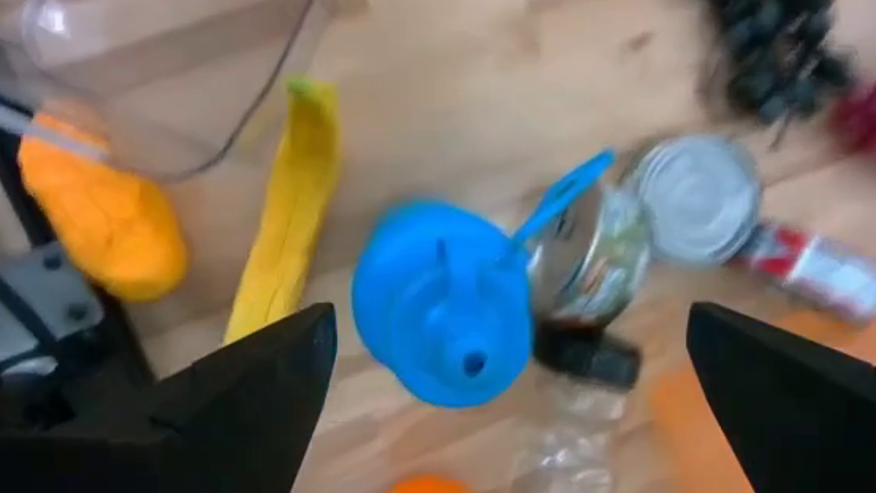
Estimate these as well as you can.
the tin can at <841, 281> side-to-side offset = 209 mm right
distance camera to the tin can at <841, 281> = 299 mm
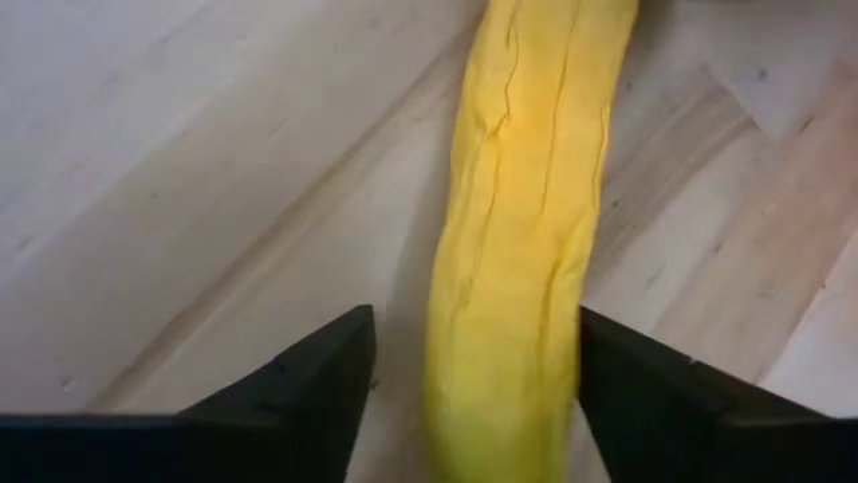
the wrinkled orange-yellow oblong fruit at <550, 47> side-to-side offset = 17 mm right
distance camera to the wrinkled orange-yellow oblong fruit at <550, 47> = 101 mm
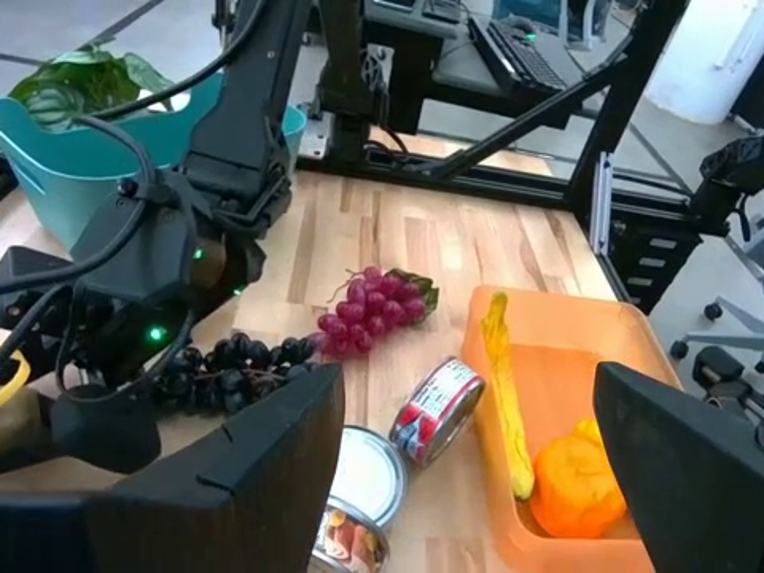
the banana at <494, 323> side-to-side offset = 51 mm right
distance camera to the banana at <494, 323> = 477 mm
